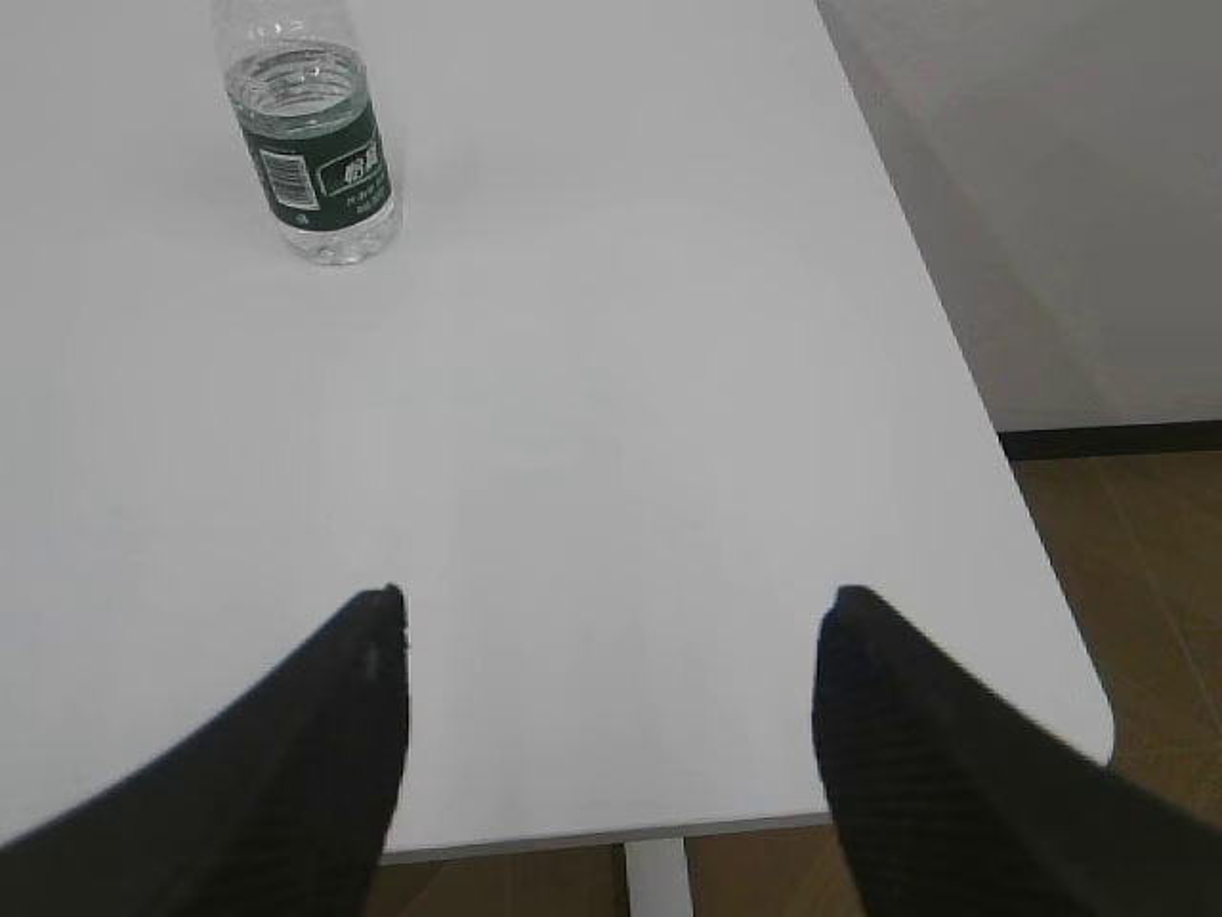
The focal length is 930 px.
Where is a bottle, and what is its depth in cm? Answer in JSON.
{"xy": [310, 140], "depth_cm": 40.7}
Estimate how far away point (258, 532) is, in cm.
37.5
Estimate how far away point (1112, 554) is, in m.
1.288
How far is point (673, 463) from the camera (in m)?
0.401
